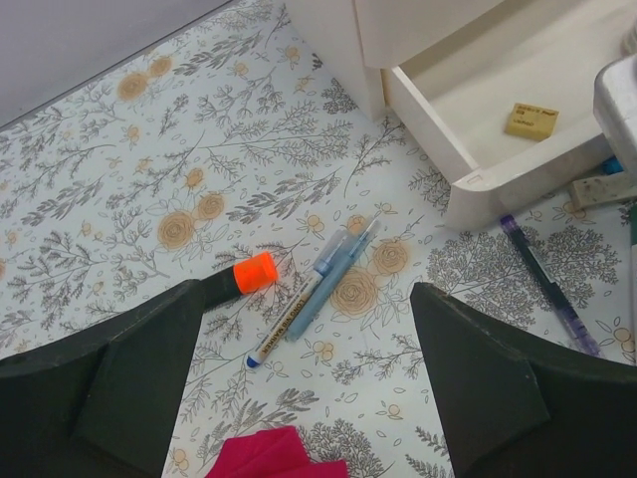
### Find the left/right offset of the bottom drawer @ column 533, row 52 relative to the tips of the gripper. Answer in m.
right: 0.191m

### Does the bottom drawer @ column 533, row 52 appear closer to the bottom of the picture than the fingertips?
no

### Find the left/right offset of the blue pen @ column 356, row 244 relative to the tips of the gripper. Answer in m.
right: 0.038m

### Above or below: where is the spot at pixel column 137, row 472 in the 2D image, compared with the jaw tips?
below

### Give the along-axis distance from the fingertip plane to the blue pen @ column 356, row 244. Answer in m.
approx. 0.120m

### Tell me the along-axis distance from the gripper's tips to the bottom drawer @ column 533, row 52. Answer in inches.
approx. 10.1in

